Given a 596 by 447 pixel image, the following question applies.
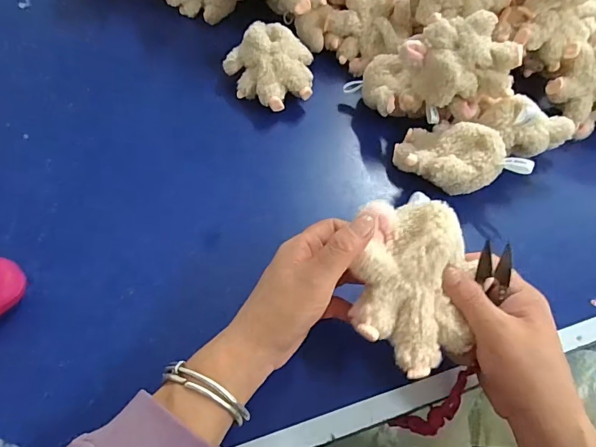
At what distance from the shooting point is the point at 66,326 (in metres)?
0.355

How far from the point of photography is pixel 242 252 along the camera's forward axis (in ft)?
1.385

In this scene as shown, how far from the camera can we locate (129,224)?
428 millimetres

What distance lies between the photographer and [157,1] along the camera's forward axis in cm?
67.8

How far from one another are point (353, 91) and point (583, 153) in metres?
0.303

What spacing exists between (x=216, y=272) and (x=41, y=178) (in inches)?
8.76

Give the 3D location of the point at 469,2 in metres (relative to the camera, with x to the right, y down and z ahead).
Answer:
(0.211, -0.272, 0.516)

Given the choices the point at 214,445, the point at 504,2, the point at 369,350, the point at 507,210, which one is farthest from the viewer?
the point at 504,2

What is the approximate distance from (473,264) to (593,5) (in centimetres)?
55.4

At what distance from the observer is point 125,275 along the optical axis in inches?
15.50

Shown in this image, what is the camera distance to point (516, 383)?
281 millimetres

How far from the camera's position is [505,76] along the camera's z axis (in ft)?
1.473

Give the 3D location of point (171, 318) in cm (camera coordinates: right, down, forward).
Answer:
(-11.3, 8.5, 37.6)

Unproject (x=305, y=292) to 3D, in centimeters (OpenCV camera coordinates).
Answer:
(0.5, 4.7, 28.5)

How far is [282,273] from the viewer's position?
0.962ft

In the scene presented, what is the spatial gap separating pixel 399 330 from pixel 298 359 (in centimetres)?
9.7

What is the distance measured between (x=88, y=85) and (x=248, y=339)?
17.42 inches

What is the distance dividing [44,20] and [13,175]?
0.323 meters

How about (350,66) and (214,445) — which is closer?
(214,445)

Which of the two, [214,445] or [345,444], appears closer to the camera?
[214,445]

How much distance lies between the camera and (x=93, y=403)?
0.325 meters

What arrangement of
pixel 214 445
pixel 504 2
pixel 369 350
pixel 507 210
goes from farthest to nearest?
pixel 504 2, pixel 507 210, pixel 369 350, pixel 214 445

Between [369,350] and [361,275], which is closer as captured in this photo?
[361,275]
